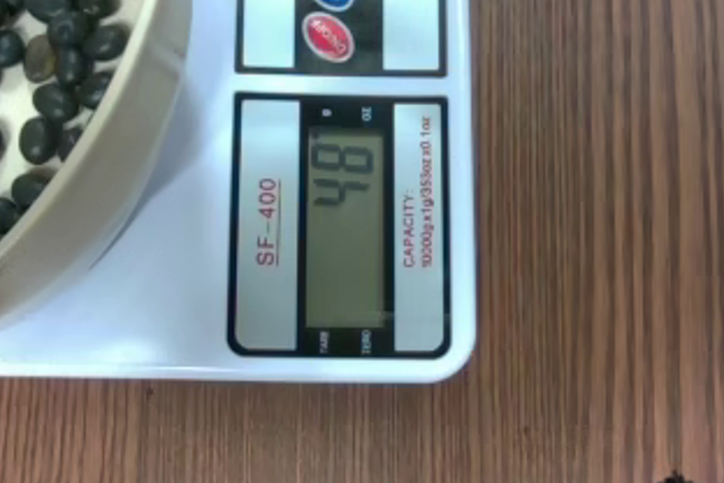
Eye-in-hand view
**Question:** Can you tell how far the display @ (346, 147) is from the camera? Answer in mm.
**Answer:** approximately 196 mm

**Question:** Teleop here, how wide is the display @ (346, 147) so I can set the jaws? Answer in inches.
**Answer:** approximately 0.8 in

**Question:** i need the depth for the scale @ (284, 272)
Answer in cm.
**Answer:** approximately 19.1 cm

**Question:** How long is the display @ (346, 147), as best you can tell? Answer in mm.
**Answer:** approximately 51 mm

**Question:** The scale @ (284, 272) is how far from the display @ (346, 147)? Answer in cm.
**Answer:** approximately 3.6 cm

